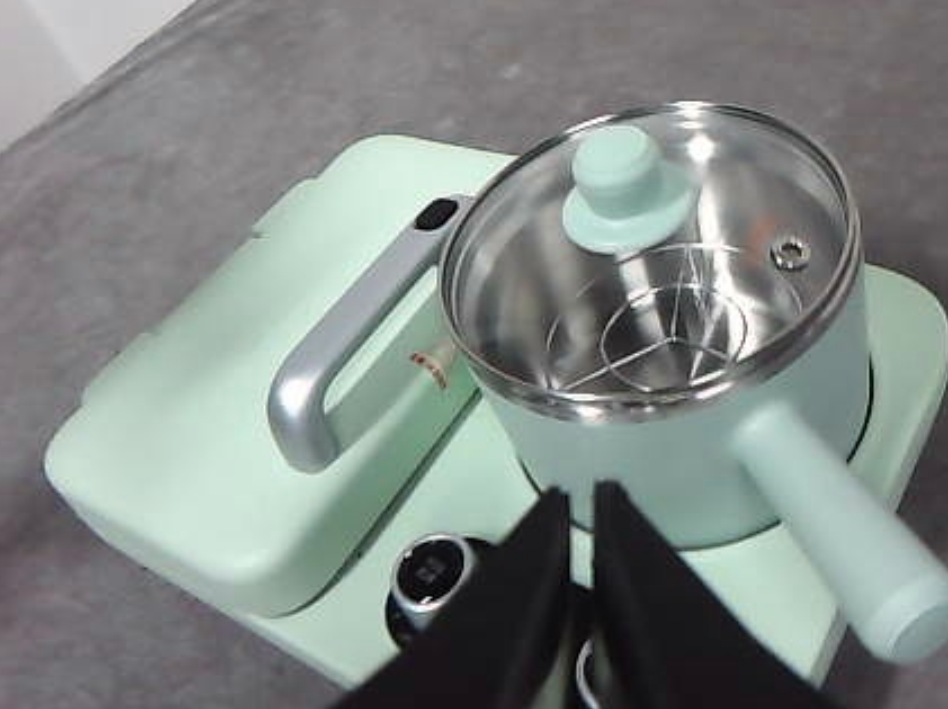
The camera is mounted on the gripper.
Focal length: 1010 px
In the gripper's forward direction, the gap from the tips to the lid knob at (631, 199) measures 0.235 meters.
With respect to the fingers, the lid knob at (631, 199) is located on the right.
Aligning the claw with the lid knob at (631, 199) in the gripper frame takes 0.019 meters to the right and 0.031 meters down.
